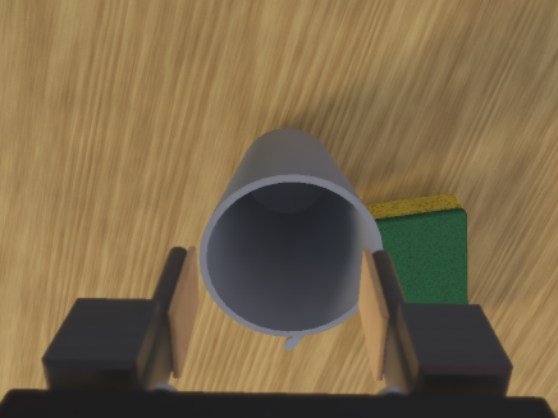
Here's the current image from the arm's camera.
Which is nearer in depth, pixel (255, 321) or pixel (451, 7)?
pixel (255, 321)
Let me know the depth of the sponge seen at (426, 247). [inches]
12.7
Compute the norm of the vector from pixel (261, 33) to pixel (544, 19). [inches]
5.7
